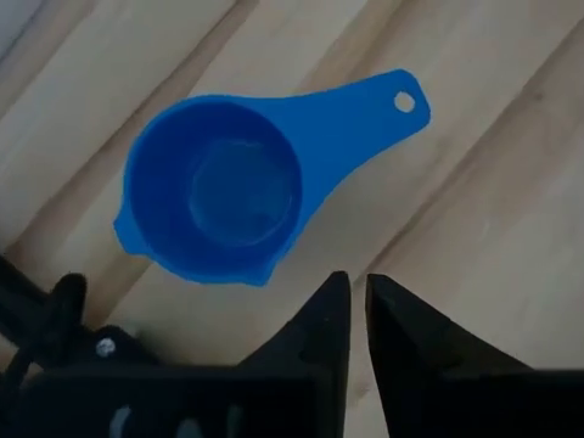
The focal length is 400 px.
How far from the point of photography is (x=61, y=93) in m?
0.226

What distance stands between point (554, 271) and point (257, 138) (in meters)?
0.177

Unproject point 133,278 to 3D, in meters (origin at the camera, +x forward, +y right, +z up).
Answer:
(0.227, -0.088, -0.033)

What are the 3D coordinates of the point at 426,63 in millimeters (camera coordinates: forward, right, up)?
(204, 72, 83)

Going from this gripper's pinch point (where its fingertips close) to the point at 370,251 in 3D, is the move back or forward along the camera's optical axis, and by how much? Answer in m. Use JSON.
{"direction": "forward", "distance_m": 0.105}

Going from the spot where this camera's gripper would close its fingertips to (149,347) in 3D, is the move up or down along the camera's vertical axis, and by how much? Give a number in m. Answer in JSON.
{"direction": "down", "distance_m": 0.052}

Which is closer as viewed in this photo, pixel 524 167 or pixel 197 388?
pixel 197 388

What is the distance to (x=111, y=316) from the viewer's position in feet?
0.752

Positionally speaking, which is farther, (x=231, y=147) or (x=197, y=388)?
(x=231, y=147)

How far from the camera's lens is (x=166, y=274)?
22.5cm

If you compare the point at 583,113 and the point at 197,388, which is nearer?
the point at 197,388

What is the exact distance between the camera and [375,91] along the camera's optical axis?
6.72 inches

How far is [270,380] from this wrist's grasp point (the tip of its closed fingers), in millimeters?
77

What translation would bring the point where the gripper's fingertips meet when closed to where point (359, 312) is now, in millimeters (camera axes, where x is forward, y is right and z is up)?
(107, 18, -31)

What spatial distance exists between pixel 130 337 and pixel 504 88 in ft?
0.773

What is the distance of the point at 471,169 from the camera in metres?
0.205

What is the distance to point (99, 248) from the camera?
0.228 metres

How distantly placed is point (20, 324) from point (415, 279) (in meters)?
0.212

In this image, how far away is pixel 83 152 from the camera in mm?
226

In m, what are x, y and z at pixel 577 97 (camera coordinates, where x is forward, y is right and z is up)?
(0.197, 0.153, 0.065)

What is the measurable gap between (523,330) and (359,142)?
142 mm

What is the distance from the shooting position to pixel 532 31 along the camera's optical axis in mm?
198

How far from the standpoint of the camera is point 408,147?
208 mm

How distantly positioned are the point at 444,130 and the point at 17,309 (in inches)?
9.72

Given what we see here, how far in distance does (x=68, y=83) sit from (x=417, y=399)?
9.39 inches
